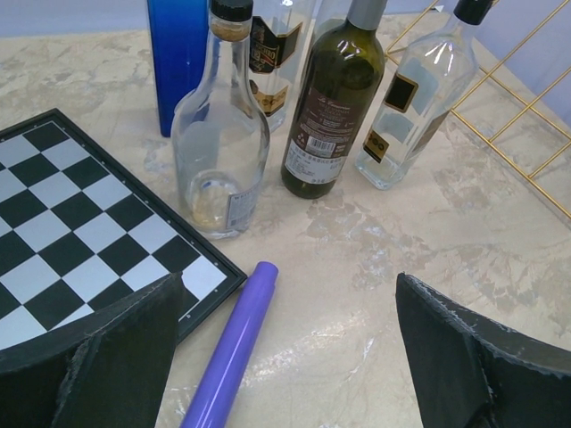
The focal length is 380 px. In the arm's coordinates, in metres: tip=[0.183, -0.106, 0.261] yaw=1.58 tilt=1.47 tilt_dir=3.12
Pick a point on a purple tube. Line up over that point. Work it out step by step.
Purple tube: at (211, 405)
Going straight down, the gripper lands at: (238, 400)
Gap right in the image ≈ -0.024 m
Gap up in the image ≈ -0.010 m
Image right, in the arm's axes = (cos(yaw), sin(yaw)) = (cos(1.58), sin(1.58)) = (-0.009, 1.000)
Image up, in the arm's axes = (-sin(yaw), cos(yaw)) = (-1.000, -0.009)
Move = gap right · image right + gap up · image up = -0.024 · (-0.009, 1.000) + (-0.010) · (-1.000, -0.009) = (0.010, -0.024) m
Target = tip + move = (0.183, -0.106) + (0.010, -0.024) = (0.193, -0.130) m
Distance to move = √(0.010² + (-0.024)²) = 0.026 m
Already lined up (within 0.02 m)? 0.026 ≥ 0.02, so no
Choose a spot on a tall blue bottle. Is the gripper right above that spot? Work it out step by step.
Tall blue bottle: at (179, 28)
Going straight down, the gripper lands at: (238, 400)
Gap right in the image ≈ -0.103 m
Gap up in the image ≈ 0.313 m
Image right, in the arm's axes = (cos(yaw), sin(yaw)) = (cos(1.58), sin(1.58)) = (-0.009, 1.000)
Image up, in the arm's axes = (-sin(yaw), cos(yaw)) = (-1.000, -0.009)
Move = gap right · image right + gap up · image up = -0.103 · (-0.009, 1.000) + 0.313 · (-1.000, -0.009) = (-0.312, -0.106) m
Target = tip + move = (0.183, -0.106) + (-0.312, -0.106) = (-0.129, -0.212) m
Distance to move = √((-0.312)² + (-0.106)²) = 0.330 m
Lined up (within 0.02 m)? 0.330 ≥ 0.02, so no
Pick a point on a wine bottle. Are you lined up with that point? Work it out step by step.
Wine bottle: at (344, 60)
Going straight down, the gripper lands at: (238, 400)
Gap right in the image ≈ 0.053 m
Gap up in the image ≈ 0.248 m
Image right, in the arm's axes = (cos(yaw), sin(yaw)) = (cos(1.58), sin(1.58)) = (-0.009, 1.000)
Image up, in the arm's axes = (-sin(yaw), cos(yaw)) = (-1.000, -0.009)
Move = gap right · image right + gap up · image up = 0.053 · (-0.009, 1.000) + 0.248 · (-1.000, -0.009) = (-0.248, 0.051) m
Target = tip + move = (0.183, -0.106) + (-0.248, 0.051) = (-0.065, -0.055) m
Distance to move = √((-0.248)² + 0.051²) = 0.253 m
Lined up (within 0.02 m)? 0.253 ≥ 0.02, so no
